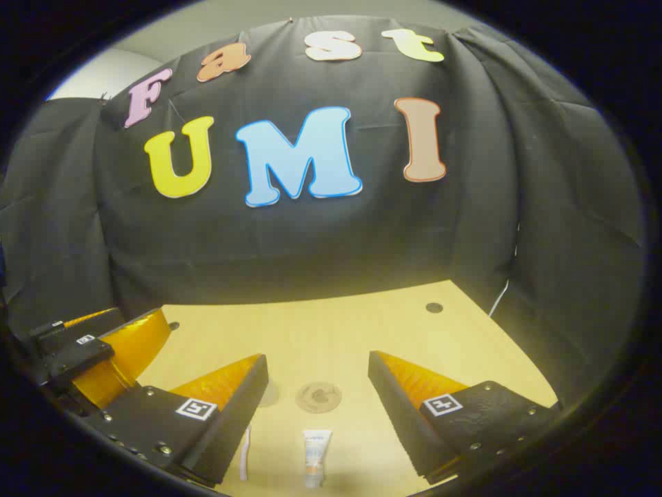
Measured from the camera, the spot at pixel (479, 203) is 61.9 centimetres away.
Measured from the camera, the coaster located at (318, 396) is 33.8 centimetres away.
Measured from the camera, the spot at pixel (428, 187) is 63.2 centimetres away.
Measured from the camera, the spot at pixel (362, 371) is 40.0 centimetres away.
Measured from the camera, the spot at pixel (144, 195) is 54.5 centimetres away.
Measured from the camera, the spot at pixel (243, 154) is 55.2 centimetres away.
